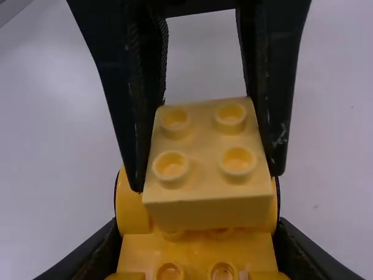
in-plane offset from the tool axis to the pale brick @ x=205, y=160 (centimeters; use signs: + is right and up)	(0.2, 3.9)
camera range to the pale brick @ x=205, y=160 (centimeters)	6.8
